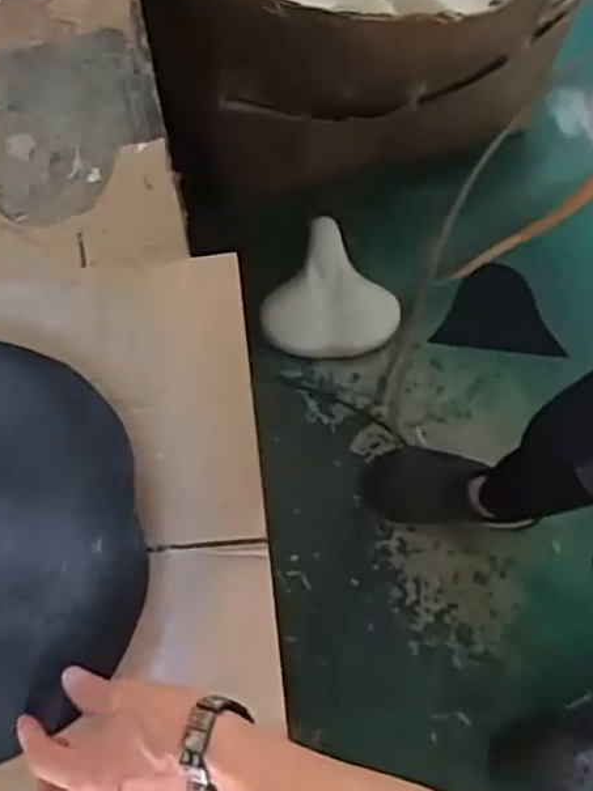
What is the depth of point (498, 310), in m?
1.35
